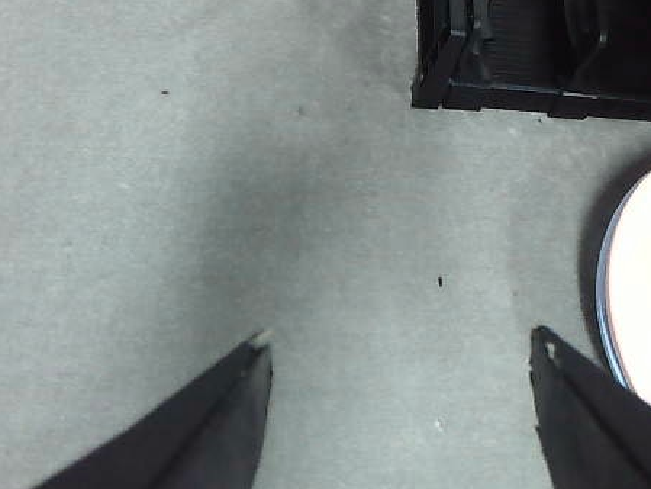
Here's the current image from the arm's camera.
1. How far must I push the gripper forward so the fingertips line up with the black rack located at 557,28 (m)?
0.316 m
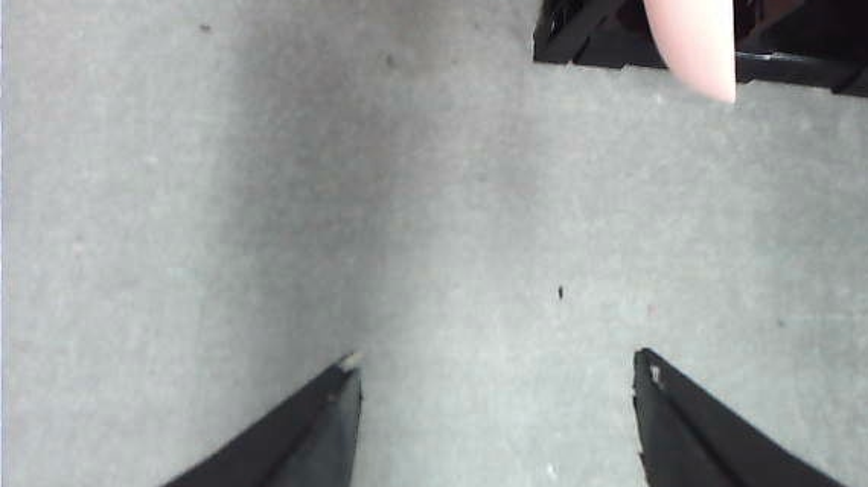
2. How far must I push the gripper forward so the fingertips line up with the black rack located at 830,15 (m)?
0.245 m
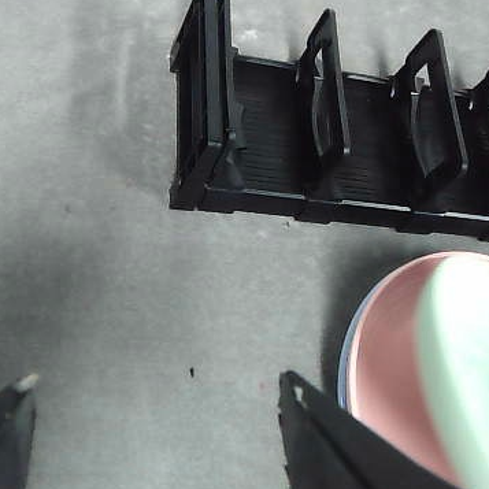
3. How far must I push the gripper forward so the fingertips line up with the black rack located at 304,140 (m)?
0.315 m
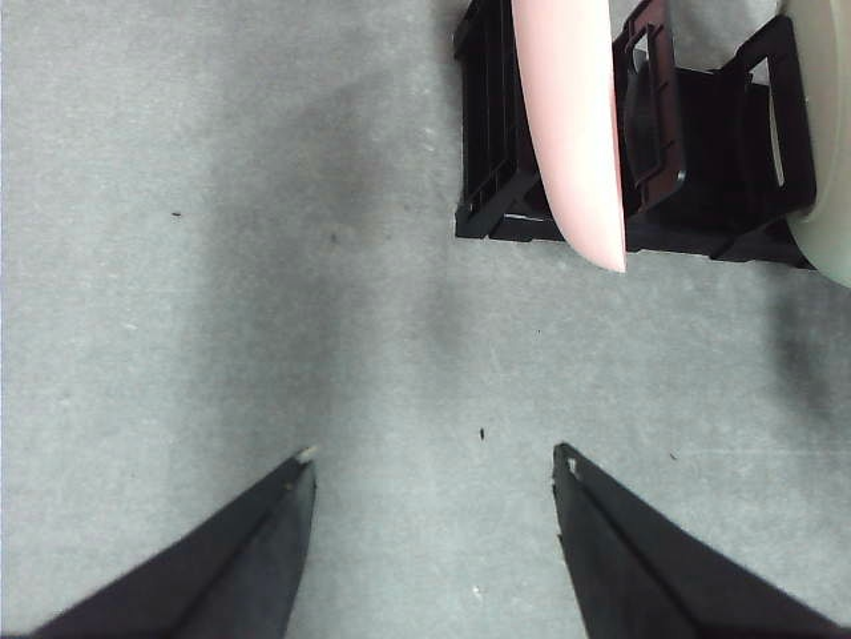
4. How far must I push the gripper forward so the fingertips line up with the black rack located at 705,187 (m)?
0.253 m
